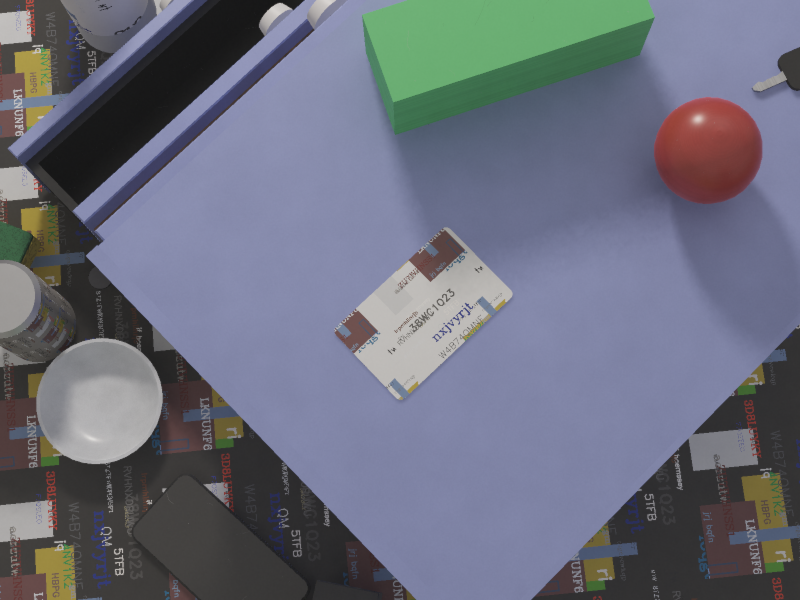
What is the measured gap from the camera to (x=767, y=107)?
2.462 ft

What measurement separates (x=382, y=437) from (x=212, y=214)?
0.512 ft

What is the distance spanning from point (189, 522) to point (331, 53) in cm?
54.0

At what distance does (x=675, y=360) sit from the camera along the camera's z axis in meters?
0.721

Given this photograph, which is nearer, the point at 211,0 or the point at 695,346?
the point at 695,346

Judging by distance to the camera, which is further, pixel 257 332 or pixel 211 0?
pixel 211 0

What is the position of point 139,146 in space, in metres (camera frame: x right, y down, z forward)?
(-0.240, -0.141, 1.232)

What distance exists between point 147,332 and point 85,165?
16.3 centimetres

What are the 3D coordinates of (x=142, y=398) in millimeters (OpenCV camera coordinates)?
(-228, 87, 1188)

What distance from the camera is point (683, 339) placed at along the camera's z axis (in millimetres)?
723

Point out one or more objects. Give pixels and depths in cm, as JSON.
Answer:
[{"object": "block", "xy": [491, 50], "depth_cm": 70.6}, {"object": "card", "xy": [423, 313], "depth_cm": 72.7}]

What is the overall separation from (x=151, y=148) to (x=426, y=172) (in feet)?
0.746

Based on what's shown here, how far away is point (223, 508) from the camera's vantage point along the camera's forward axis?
1.163 m

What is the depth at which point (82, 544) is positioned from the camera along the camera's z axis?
116.7cm

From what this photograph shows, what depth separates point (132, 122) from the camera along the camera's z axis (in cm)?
122.5

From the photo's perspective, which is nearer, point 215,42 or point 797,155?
point 797,155

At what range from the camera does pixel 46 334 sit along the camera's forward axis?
3.721 ft

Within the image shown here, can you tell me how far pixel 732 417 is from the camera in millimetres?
1182
